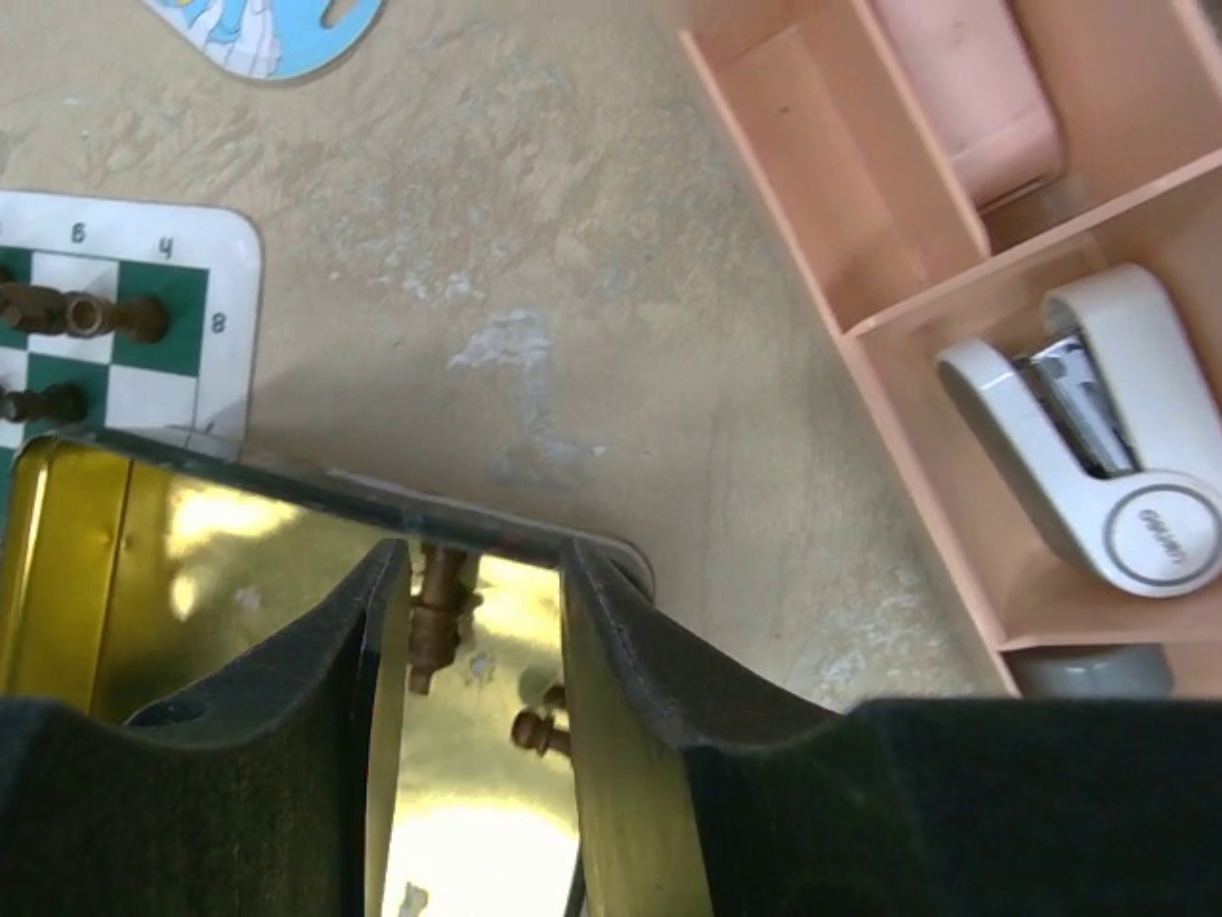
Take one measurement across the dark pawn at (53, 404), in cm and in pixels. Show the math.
True size ≈ 2.5 cm
Opposite edges: (6, 404), (84, 404)
Apparent size = 84 - 6 = 78 px
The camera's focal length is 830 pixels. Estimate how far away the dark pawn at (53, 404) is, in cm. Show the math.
Distance = focal length × true size / apparent size = 830 × 2.5 / 78 = 26.6 cm
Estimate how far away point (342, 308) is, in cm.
26.9
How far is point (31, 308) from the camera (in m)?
0.26
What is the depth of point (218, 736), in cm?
6.5
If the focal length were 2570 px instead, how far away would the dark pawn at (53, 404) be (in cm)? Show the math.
Distance = focal length × true size / apparent size = 2570 × 2.5 / 78 = 82.4 cm
